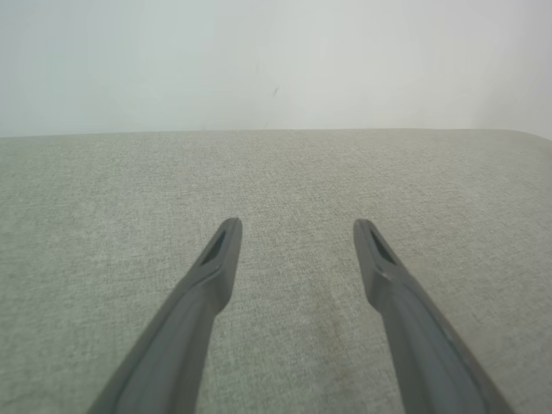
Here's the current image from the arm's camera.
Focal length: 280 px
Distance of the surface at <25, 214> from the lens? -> about 155 mm
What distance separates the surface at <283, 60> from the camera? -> about 456 mm
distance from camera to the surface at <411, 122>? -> about 601 mm
